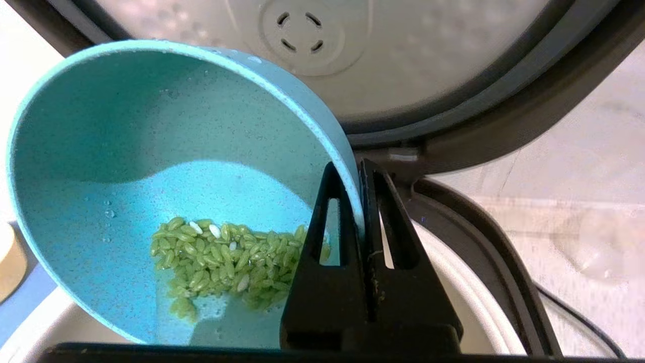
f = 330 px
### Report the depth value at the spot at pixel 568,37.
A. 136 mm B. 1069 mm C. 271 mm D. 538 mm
A

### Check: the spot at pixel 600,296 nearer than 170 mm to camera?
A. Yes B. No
B

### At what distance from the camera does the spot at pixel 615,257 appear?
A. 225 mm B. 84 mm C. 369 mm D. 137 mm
C

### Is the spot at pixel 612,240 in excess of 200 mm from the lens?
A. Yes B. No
A

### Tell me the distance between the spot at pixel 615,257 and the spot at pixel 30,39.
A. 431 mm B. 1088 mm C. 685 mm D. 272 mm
C

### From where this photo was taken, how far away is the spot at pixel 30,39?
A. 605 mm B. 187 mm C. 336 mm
C

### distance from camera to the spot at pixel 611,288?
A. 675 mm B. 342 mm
B

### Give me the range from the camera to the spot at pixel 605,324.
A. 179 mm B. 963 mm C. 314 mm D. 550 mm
C

